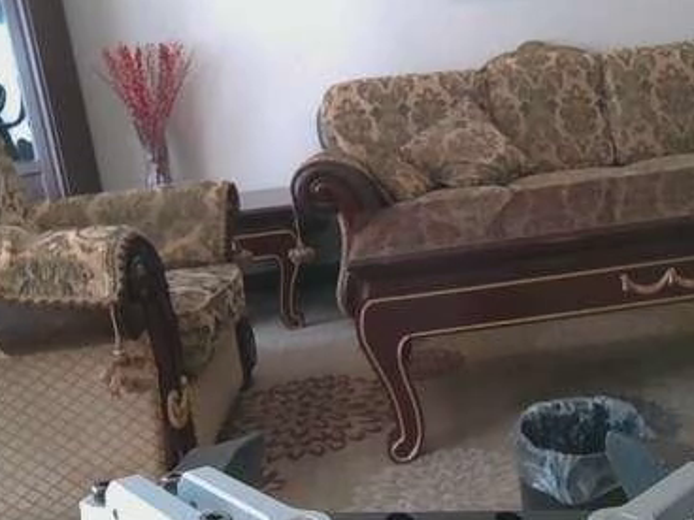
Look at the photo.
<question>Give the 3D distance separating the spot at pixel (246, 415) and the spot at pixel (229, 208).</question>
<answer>2.0 ft.</answer>
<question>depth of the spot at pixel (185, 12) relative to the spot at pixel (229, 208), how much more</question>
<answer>4.3 ft.</answer>
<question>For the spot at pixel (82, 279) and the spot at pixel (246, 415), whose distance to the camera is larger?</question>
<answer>The spot at pixel (246, 415).</answer>
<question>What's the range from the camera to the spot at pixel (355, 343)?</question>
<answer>8.8 ft.</answer>
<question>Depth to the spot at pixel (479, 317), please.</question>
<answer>5.6 ft.</answer>
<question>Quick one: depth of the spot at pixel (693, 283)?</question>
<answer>5.5 ft.</answer>
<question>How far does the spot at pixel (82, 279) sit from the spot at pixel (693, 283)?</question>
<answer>4.3 ft.</answer>
